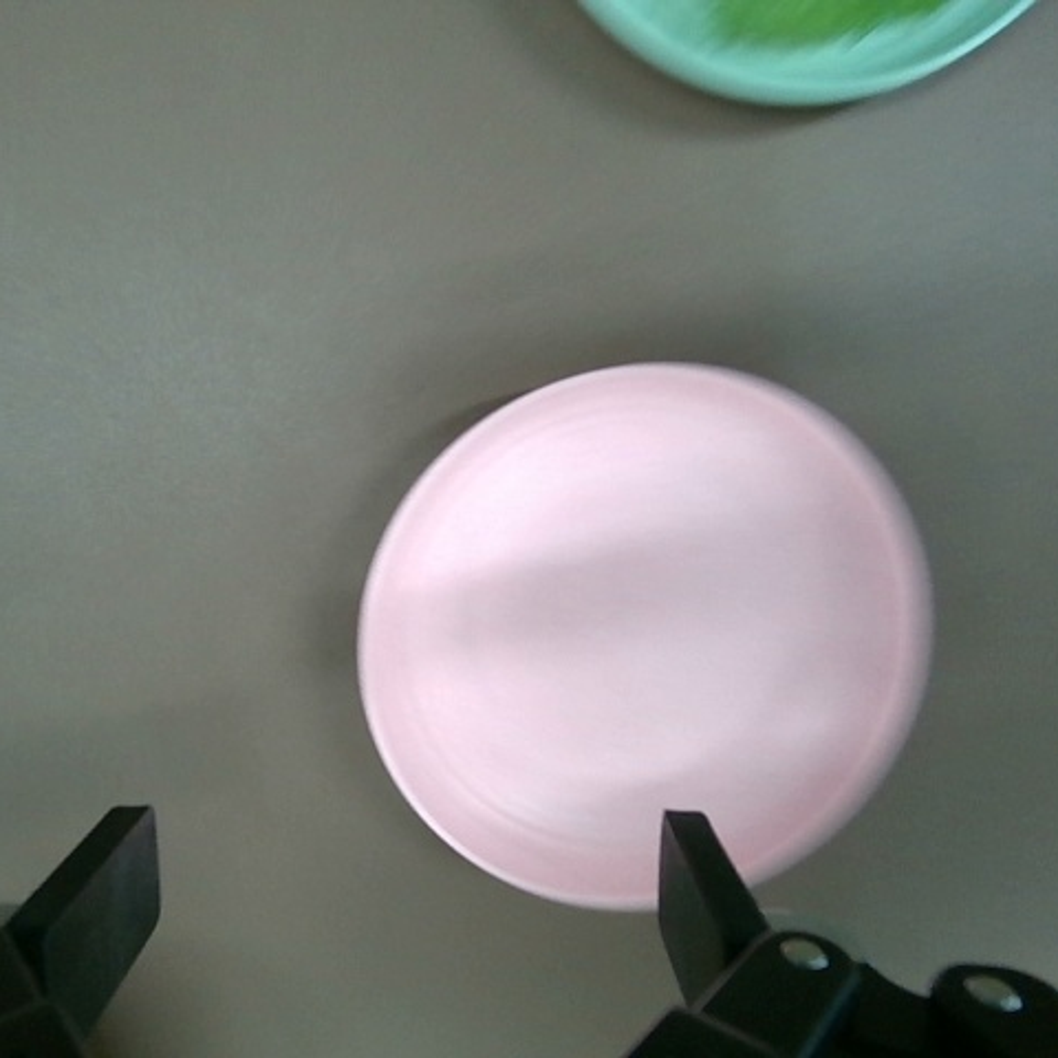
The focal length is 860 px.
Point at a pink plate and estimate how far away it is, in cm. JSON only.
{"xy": [646, 600], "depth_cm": 31.9}
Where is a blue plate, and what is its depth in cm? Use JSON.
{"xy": [677, 34], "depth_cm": 27.3}
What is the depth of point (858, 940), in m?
0.35
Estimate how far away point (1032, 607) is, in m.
0.33
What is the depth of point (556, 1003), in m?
0.35
